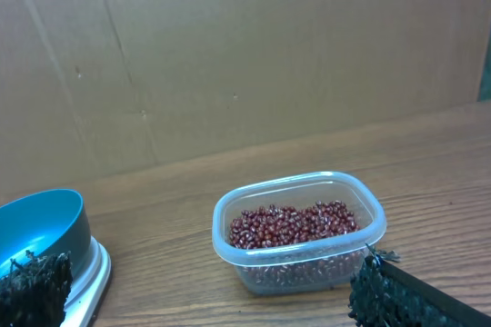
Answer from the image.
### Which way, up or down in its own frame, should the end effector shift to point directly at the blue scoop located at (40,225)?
down

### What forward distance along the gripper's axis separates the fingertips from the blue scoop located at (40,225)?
9.8 inches

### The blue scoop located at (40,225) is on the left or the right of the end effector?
left

